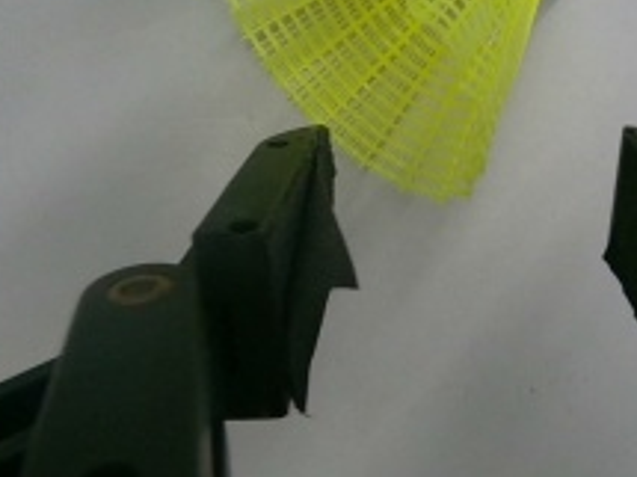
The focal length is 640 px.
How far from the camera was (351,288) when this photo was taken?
0.153 m

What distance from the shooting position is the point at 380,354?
0.515ft

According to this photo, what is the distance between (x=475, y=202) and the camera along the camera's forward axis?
0.153 metres

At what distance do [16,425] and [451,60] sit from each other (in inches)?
4.17

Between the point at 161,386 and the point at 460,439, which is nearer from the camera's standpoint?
the point at 161,386

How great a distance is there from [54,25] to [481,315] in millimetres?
114

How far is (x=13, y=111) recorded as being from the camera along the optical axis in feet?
0.464

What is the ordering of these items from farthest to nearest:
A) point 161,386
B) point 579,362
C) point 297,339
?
point 579,362 > point 297,339 > point 161,386

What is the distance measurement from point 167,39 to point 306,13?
3.0cm

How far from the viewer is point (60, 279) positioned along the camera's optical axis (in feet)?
0.486

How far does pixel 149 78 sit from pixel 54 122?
21 millimetres

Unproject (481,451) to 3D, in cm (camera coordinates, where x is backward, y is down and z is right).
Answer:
(-16.4, 5.6, 4.3)

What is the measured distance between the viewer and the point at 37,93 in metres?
0.141

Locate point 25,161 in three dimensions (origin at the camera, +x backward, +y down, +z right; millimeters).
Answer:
(-143, -16, -58)

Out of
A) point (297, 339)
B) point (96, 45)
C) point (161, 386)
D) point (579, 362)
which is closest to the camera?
point (161, 386)

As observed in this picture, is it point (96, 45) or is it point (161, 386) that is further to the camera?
point (96, 45)

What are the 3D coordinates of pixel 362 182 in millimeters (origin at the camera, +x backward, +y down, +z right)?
(-150, -13, 11)

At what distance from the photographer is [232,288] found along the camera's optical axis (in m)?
0.081

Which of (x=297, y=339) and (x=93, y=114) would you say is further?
(x=93, y=114)

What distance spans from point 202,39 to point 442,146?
56 mm

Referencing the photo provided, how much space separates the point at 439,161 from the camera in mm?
142

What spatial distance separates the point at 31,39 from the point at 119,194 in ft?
0.114

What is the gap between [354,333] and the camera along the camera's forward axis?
0.155m
